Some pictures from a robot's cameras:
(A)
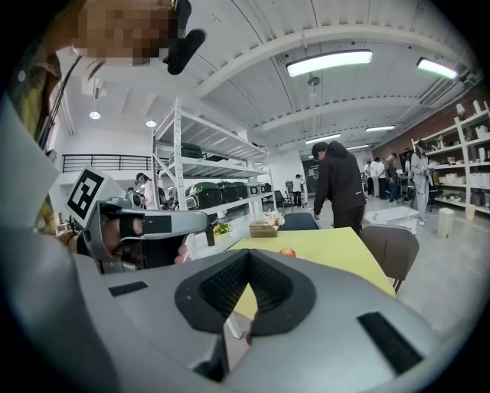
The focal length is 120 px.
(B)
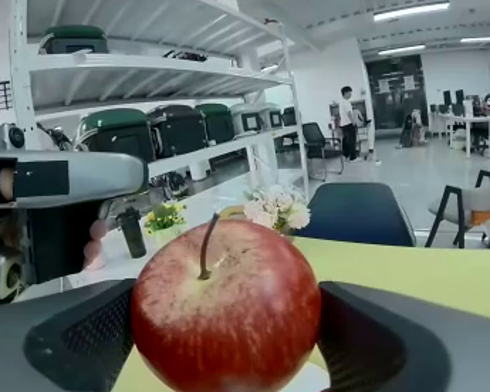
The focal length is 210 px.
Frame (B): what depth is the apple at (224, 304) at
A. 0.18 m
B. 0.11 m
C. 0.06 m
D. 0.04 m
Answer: C
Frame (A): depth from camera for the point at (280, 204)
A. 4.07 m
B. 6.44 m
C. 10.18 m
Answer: A
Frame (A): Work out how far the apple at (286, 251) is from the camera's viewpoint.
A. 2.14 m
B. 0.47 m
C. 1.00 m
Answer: B
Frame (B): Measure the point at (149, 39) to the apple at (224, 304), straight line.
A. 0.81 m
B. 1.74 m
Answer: B
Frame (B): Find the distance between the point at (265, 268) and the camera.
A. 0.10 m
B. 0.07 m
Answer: B
